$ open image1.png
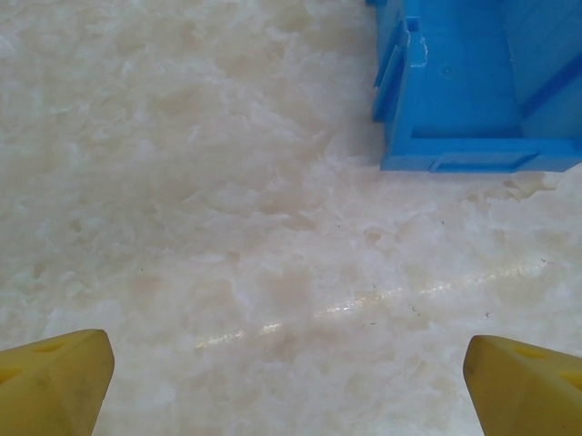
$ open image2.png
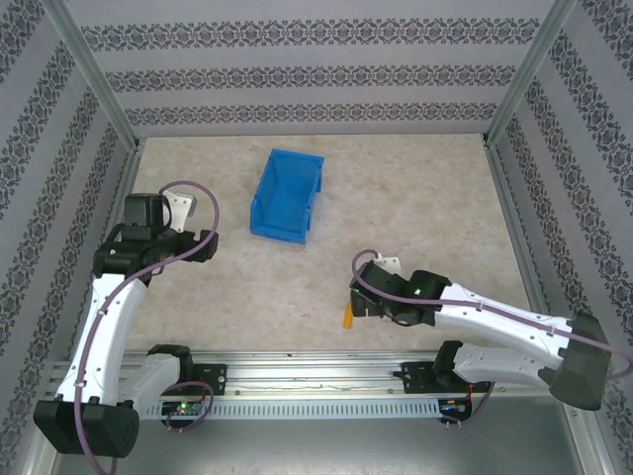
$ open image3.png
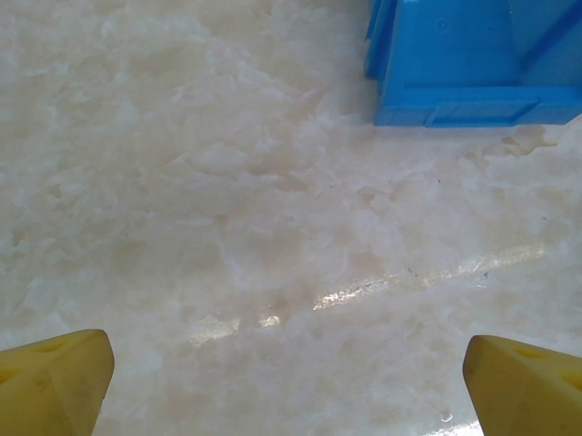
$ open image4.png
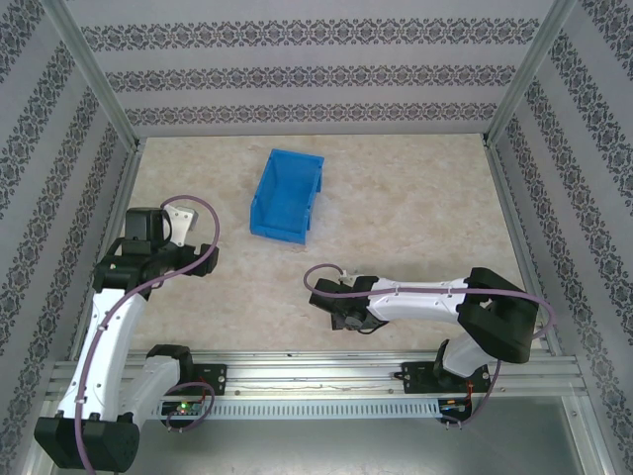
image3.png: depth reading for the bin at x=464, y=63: 320 mm
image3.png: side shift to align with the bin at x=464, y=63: 159 mm right
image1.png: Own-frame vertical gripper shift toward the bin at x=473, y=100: up
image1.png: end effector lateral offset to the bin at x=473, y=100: 176 mm right
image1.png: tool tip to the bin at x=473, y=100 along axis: 286 mm
